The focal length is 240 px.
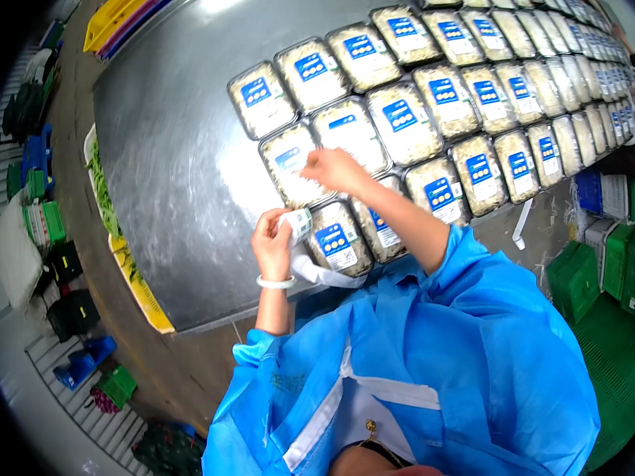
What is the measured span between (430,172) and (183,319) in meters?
0.846

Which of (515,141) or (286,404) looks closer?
(286,404)

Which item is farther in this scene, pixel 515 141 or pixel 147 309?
pixel 147 309

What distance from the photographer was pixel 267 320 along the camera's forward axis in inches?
15.80

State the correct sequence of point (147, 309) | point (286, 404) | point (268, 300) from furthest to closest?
point (147, 309)
point (268, 300)
point (286, 404)

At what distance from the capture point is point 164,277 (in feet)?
2.201

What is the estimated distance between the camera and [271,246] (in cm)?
40.0

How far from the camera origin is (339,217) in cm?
51.2

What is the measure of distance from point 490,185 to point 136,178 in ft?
3.205

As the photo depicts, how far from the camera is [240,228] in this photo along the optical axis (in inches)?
23.98

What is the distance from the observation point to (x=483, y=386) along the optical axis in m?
0.133

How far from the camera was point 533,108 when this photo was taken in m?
0.368

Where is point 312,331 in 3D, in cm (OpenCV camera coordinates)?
(-0.8, 12.0, 29.8)

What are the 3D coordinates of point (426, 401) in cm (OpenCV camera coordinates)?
(6.9, 10.9, 12.4)

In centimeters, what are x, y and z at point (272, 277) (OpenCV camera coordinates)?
(-7.6, 6.5, 39.9)

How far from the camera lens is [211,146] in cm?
55.8

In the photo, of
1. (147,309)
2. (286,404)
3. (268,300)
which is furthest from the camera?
(147,309)

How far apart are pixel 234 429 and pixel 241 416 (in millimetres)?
20

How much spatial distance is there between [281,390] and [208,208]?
517 mm

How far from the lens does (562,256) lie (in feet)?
3.564

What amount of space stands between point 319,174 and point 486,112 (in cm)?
42.0

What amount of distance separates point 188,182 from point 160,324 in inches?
33.43
